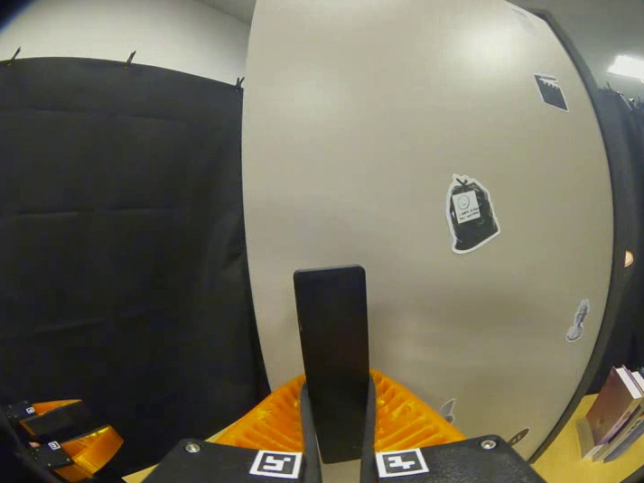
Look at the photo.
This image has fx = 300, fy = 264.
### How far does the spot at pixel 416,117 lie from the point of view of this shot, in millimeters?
about 154 mm

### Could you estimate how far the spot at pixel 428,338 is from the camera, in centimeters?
about 15.6 cm

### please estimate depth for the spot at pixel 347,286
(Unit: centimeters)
about 13.0 cm

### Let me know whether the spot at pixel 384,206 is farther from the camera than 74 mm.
yes

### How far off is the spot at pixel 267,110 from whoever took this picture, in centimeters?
about 17.0 cm

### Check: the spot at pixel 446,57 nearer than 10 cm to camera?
no

